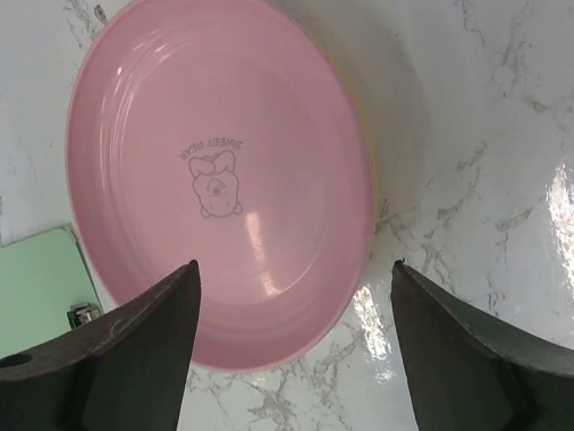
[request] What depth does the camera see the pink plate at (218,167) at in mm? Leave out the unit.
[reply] 255
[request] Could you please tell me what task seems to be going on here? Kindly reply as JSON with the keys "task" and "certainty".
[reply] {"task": "possibly reaching toward or releasing the plate on the marbled surface", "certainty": "low"}
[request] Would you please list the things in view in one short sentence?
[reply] I can see a plate with a small cartoon design, part of a green object with a dark metallic piece, a marbled surface and two dark gripper fingers.
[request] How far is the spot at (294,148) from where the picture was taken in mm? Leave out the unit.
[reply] 228
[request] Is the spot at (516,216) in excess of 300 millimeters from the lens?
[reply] no
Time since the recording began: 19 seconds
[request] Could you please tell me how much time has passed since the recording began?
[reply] 19 seconds
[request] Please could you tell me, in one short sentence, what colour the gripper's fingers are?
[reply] The gripper's fingers are dark grey or black.
